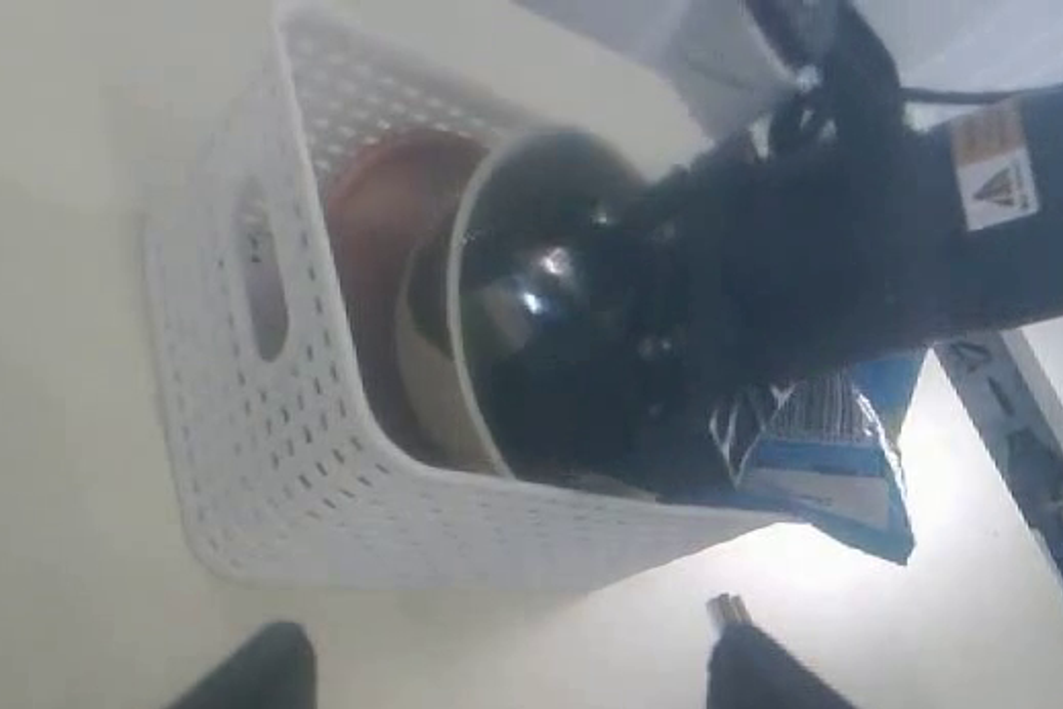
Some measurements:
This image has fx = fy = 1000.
What's the depth to the yellow warning-triangle sticker? Measure in centimeters. Round it. Format: JSON
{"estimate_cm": 22}

